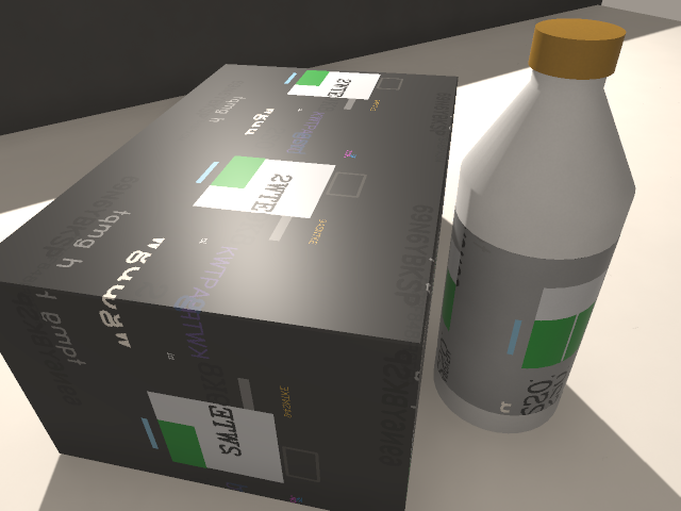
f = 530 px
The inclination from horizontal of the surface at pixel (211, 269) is 0°.
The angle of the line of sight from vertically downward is 53°.
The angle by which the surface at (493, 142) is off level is 60°.
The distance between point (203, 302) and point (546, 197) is 129 mm.
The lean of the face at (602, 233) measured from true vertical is 0°.
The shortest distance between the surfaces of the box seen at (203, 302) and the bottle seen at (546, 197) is 6 mm.
